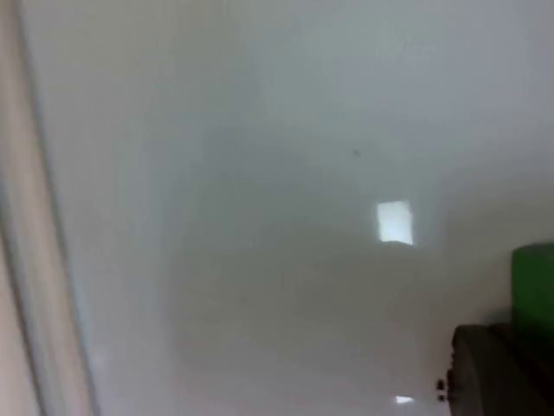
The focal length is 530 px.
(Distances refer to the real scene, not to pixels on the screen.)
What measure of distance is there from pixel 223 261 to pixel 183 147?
27mm

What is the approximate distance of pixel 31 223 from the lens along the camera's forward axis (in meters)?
0.11

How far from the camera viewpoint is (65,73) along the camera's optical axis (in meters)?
0.11

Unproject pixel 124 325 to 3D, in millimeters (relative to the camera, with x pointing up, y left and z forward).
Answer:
(-24, 35, 118)

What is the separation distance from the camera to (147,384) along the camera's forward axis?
0.396ft

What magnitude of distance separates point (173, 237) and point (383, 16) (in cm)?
6.7

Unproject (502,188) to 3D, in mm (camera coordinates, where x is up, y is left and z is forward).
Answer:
(7, -52, 125)

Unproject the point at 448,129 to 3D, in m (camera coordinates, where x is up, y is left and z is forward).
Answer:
(0.020, -0.039, 0.124)

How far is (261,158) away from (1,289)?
0.203 ft

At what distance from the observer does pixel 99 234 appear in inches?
4.53

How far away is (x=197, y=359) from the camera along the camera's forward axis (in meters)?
0.12

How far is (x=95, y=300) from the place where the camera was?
0.12 m

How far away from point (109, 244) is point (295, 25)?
62 mm

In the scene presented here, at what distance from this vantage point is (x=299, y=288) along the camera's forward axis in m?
0.12

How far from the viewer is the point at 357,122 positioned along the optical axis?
121 millimetres

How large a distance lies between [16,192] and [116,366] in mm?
43

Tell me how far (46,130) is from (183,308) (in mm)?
48

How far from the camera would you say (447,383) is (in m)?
0.12
